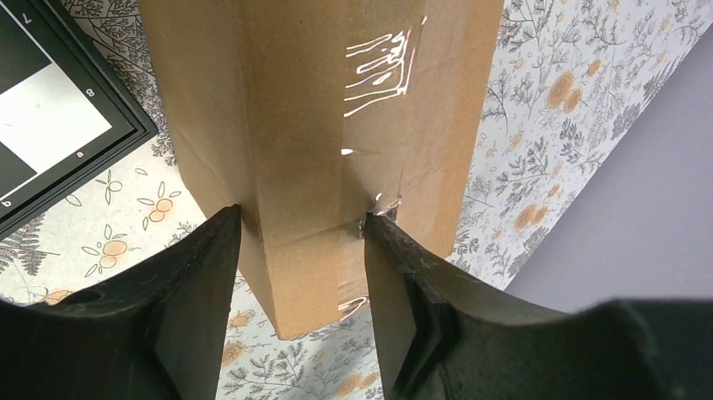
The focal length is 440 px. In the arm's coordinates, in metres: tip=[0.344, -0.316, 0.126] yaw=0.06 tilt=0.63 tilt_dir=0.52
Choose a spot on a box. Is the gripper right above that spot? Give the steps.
Box: pixel (322, 16)
Where the gripper would land: (304, 217)
Error right in the image ≈ -0.002 m
Error up in the image ≈ 0.070 m
Image right, in the arm's axes = (cos(yaw), sin(yaw)) = (cos(0.06), sin(0.06)) = (0.998, 0.060)
Image up, in the arm's axes = (-sin(yaw), cos(yaw)) = (-0.060, 0.998)
Move = error right × image right + error up × image up = -0.002 × (0.998, 0.060) + 0.070 × (-0.060, 0.998) = (-0.006, 0.070) m
Goal = tip + move = (0.344, -0.316) + (-0.006, 0.070) = (0.338, -0.246) m
Length of the move = √((-0.006)² + 0.070²) = 0.070 m
Lined up (within 0.02 m)? 0.070 ≥ 0.02, so no
